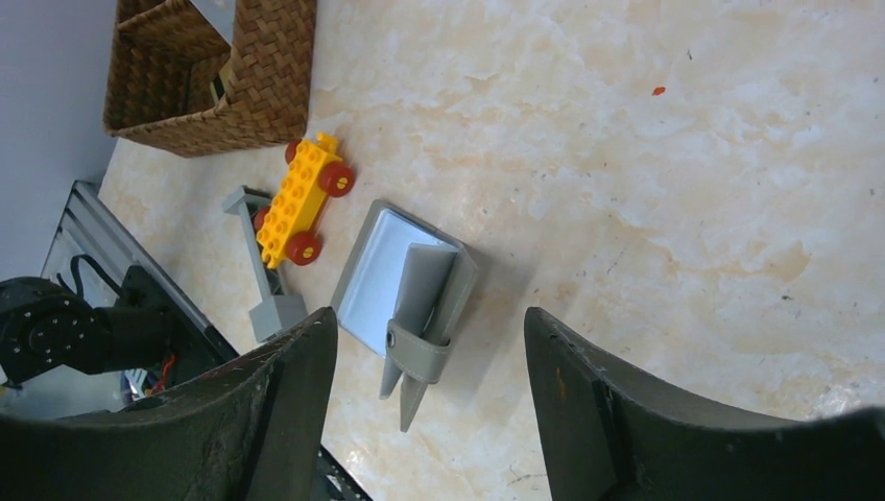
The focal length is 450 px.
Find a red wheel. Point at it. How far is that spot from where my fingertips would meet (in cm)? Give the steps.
Where the fingertips would meet: at (430, 316), depth ≈ 14.9 cm
Red wheel: at (336, 180), depth ≈ 35.4 cm
Ahead = object depth - fingertip depth = 35.4 - 14.9 = 20.5 cm
Right of the fingertips ≈ -7.9 cm
Down from the fingertips ≈ -7.8 cm
Straight-line distance = √(ahead² + right² + down²) = √(20.5² + (-7.9)² + (-7.8)²) = 23.3 cm
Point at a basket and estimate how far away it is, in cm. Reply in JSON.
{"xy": [170, 52], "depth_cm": 46.9}
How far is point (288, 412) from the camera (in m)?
0.099
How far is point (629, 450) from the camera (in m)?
0.069
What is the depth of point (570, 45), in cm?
28.9
